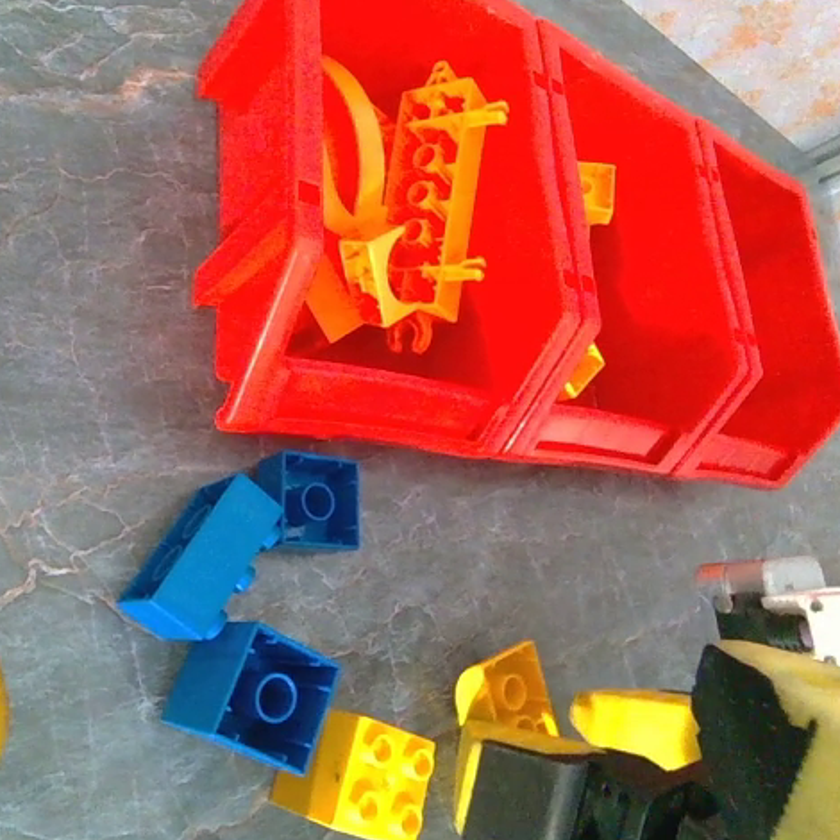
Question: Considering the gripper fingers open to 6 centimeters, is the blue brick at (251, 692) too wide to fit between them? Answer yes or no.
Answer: No

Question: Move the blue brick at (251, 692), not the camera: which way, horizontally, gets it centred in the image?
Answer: Right

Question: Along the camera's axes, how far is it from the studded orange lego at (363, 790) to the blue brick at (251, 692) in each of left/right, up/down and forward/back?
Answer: 3.2 centimeters to the left, then 3.4 centimeters up, then 1.3 centimeters back

